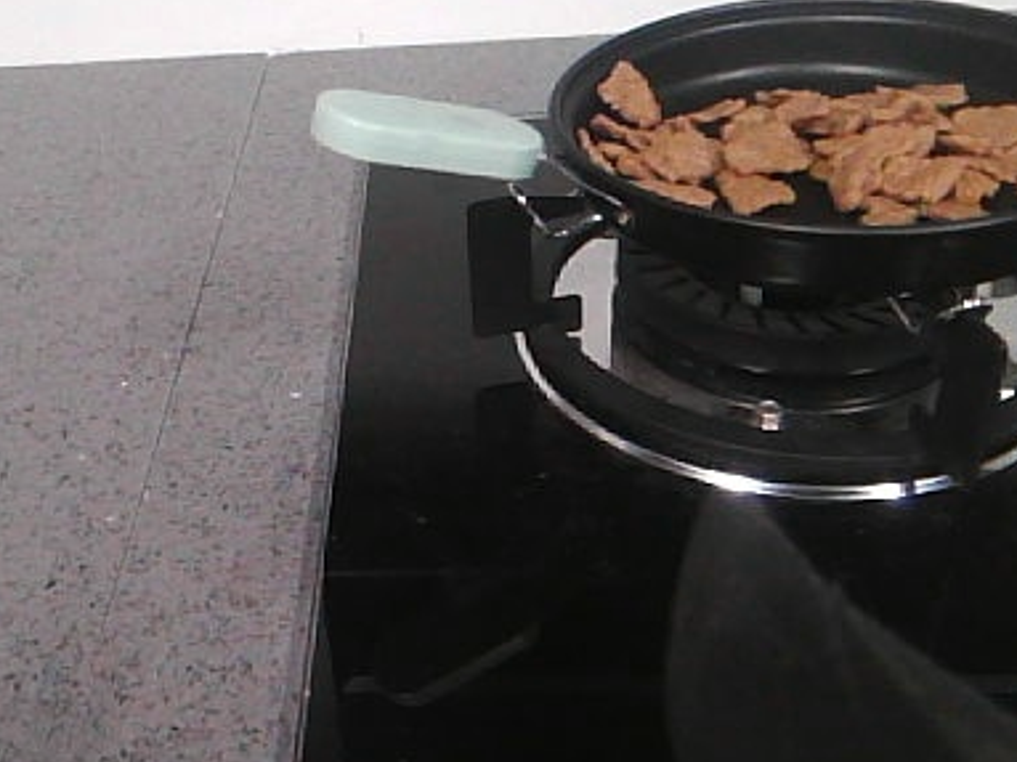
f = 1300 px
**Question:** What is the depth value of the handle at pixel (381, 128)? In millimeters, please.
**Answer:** about 334 mm

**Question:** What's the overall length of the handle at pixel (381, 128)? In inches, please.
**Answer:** about 2.5 in

